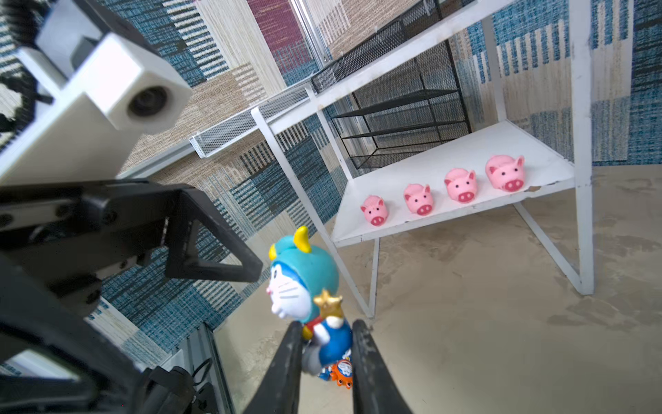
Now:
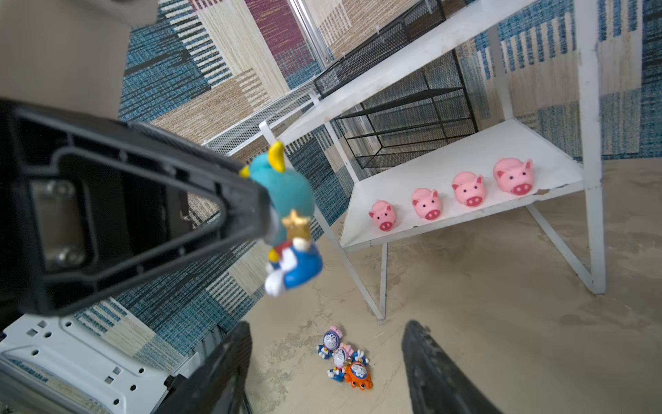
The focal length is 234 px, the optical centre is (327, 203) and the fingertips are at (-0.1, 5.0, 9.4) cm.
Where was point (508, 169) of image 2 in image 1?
[501, 165]
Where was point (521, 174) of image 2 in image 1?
[513, 170]
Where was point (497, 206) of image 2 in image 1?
[488, 202]
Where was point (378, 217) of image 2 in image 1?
[369, 211]
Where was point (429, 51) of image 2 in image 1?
[424, 40]
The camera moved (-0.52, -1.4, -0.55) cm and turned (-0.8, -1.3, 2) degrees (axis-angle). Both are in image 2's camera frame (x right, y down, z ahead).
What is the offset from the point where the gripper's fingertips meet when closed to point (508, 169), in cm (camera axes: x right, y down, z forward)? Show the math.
Match in image 1: (501, 165)
Lens distortion: small
Corrected for the turn = (501, 165) rotated by (0.8, 1.3, -2) degrees = (508, 155)
Disparity in y = 155 - 169 = -14 px
Pixels from centre = 155 - 203 = -48 px
Depth = (focal length * move down - pixels from centre * move ahead) / disparity = (234 * (-1.4) - (-48) * (-0.55)) / (-14) = (-327.6 - 26.4) / (-14) = -354 / (-14) = 25.3 cm
Right of the camera ≈ 19.7 cm
Down from the camera ≈ -3.4 cm
From the fingertips = (right, down, depth) - fingertips = (19.7, -3.4, 25.3) - (-0.1, 5.0, 9.4) = (19.8, -8.4, 15.9) cm
Would closing now pinch that exact spot? no
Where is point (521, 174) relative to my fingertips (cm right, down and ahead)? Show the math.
Match in image 1: (513, 170)
Lens distortion: small
Corrected for the turn = (513, 170) rotated by (0.8, 1.3, -2) degrees = (521, 159)
Disparity in y = 159 - 174 = -15 px
Pixels from centre = 159 - 203 = -44 px
Depth = (focal length * move down - pixels from centre * move ahead) / disparity = (234 * (-1.4) - (-44) * (-0.55)) / (-15) = (-327.6 - 24.2) / (-15) = -351.8 / (-15) = 23.5 cm
Right of the camera ≈ 19.5 cm
Down from the camera ≈ -2.7 cm
From the fingertips = (right, down, depth) - fingertips = (19.5, -2.7, 23.5) - (-0.1, 5.0, 9.4) = (19.6, -7.7, 14.1) cm
Would closing now pinch that exact spot? no
